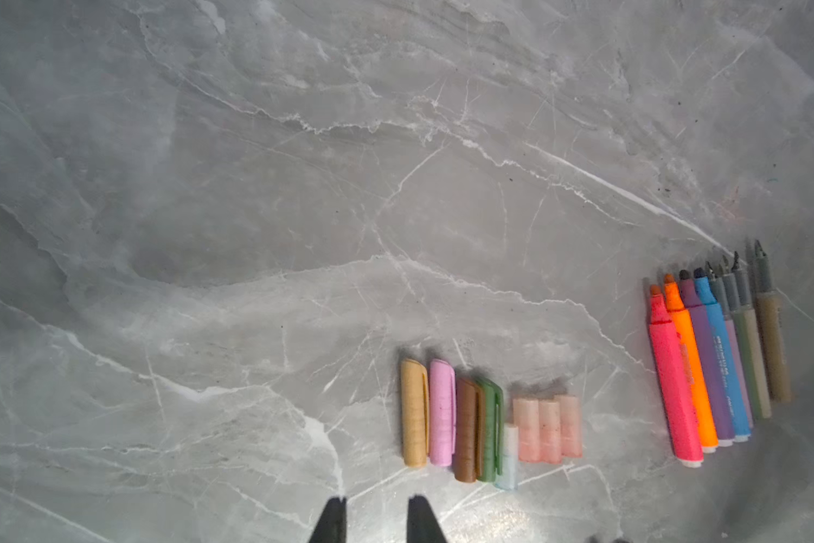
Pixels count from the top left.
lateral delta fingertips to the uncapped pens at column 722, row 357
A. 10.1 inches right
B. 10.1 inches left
A.
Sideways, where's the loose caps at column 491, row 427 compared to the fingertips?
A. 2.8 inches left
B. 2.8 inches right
B.
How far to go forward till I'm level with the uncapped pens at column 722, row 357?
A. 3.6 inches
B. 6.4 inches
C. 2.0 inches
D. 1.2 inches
B.
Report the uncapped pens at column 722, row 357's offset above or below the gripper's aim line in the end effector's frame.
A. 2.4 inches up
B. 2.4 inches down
B.
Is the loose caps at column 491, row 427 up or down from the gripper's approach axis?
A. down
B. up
A.
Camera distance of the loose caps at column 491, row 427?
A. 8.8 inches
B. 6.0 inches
A.
